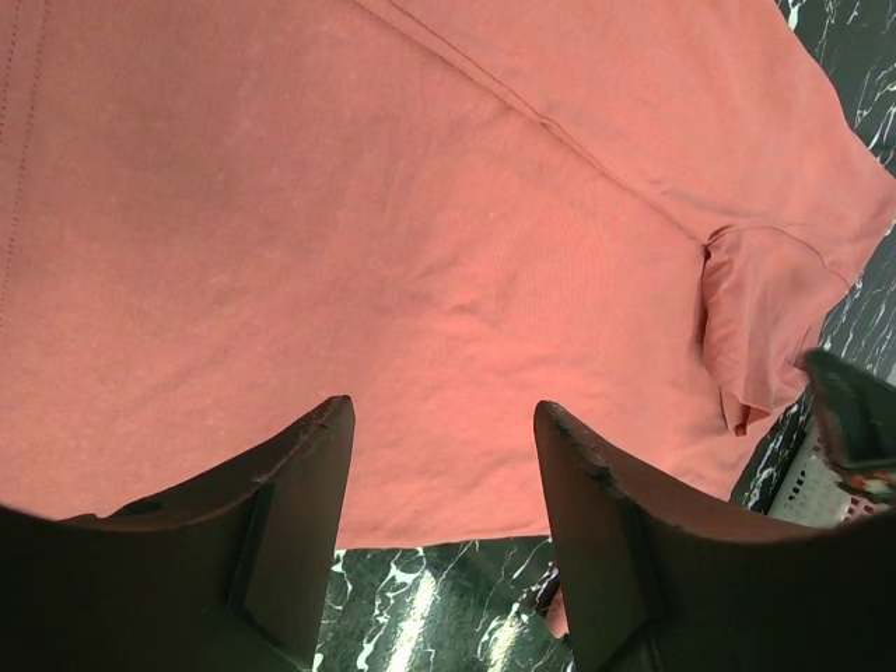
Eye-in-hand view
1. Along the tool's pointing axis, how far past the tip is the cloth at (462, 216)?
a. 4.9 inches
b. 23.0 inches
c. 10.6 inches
a.
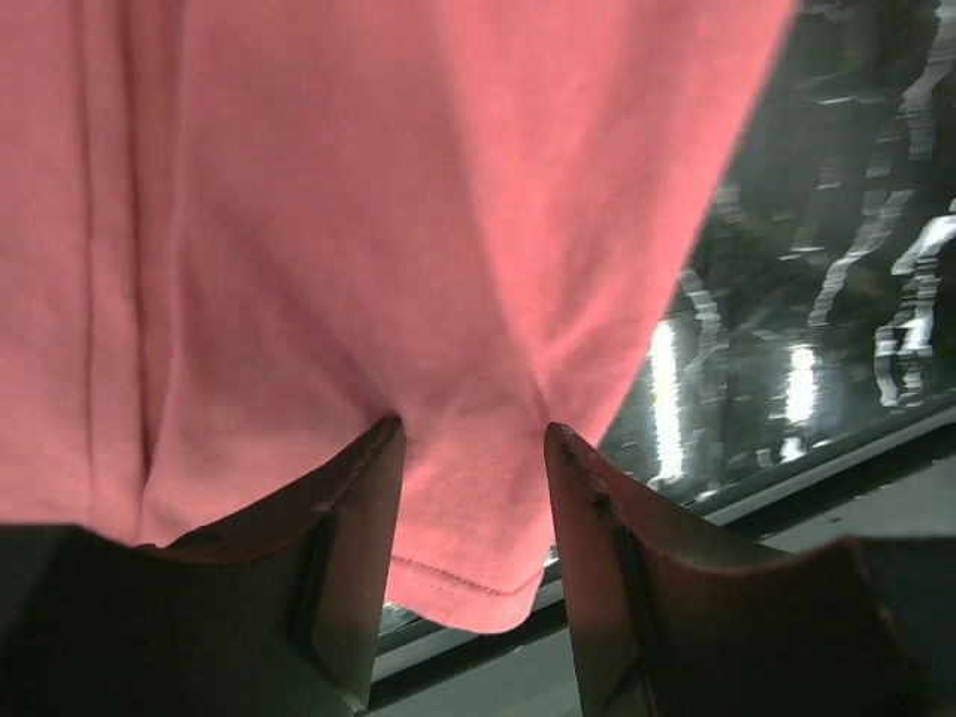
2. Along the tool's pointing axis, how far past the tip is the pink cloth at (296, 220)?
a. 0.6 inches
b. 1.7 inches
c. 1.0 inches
a.
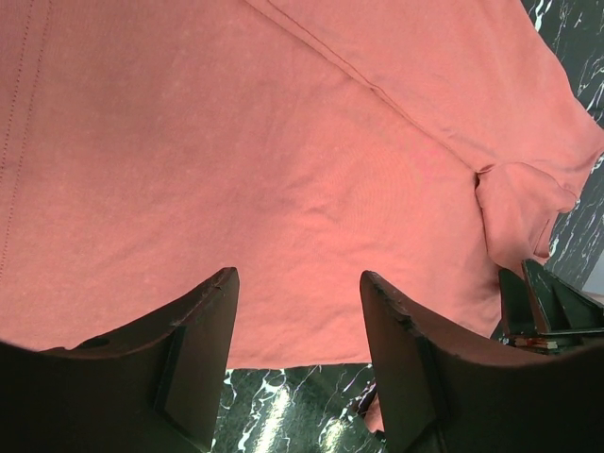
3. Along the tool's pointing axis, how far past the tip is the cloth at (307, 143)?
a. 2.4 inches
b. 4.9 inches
b.
